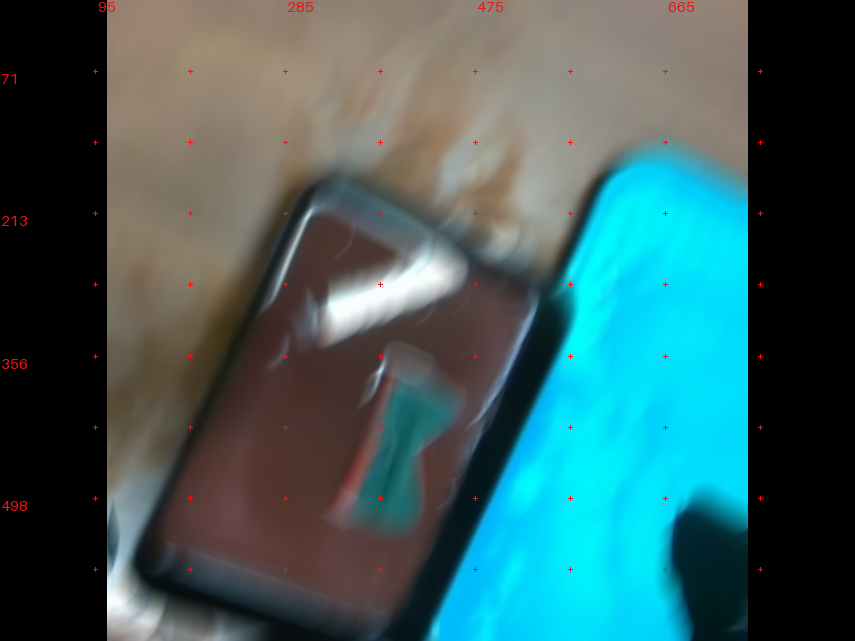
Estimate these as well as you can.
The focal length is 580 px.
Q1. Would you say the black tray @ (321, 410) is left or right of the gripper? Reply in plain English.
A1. Going by the photo, left.

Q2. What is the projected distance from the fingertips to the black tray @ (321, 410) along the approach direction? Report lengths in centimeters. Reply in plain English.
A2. It's 23.8 cm.

